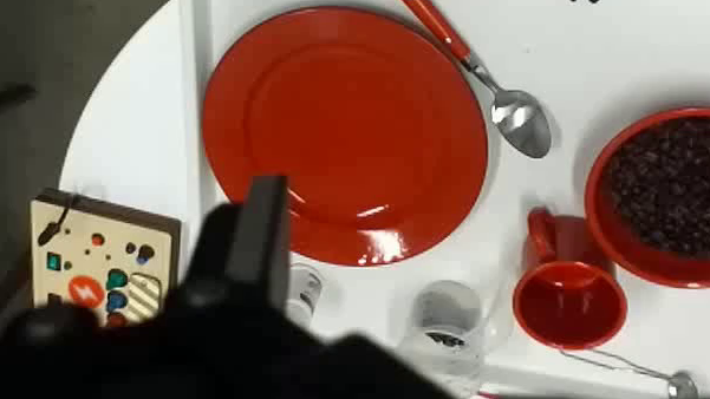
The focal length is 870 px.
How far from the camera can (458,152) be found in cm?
74.5

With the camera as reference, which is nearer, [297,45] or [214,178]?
[297,45]

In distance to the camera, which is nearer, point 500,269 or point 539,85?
point 539,85

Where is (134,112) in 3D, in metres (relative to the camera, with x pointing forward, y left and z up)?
(0.807, 0.207, 0.082)

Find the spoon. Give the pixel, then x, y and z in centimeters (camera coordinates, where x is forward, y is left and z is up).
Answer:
(477, 64), at (71.8, -10.3, 11.4)

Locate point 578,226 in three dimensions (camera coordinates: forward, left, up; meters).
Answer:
(0.755, -0.193, -0.022)

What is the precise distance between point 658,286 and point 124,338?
28.97 inches

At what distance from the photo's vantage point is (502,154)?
75.7 centimetres

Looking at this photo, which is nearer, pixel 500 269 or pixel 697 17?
pixel 697 17

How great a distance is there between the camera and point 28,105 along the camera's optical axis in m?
1.837

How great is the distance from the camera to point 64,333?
0.107m

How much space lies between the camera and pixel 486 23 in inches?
27.50

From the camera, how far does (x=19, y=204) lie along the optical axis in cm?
199.3

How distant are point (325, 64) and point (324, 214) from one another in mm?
152

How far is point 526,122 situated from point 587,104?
0.172ft

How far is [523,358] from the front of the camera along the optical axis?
2.807ft

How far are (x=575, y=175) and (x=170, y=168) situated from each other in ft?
1.233

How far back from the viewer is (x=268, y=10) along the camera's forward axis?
2.390ft
